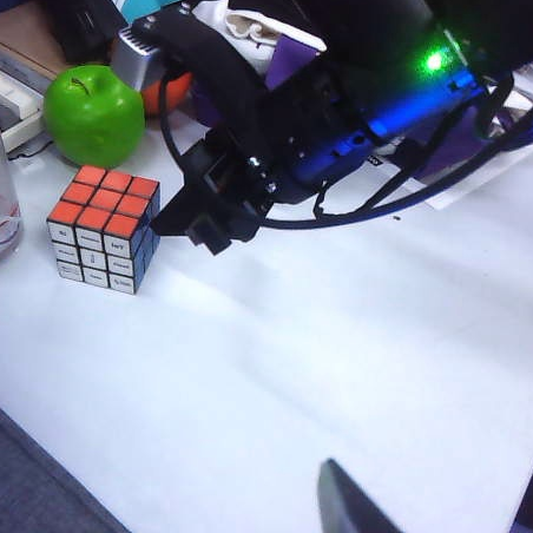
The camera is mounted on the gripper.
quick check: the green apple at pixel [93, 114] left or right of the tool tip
Left, that's it.
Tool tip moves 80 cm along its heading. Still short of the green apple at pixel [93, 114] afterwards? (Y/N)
N
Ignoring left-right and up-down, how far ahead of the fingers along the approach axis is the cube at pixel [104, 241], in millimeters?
I'd say 233 mm.
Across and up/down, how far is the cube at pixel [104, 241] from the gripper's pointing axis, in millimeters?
Aligning the claw with the cube at pixel [104, 241] in the gripper's frame takes 47 mm to the left and 78 mm down.
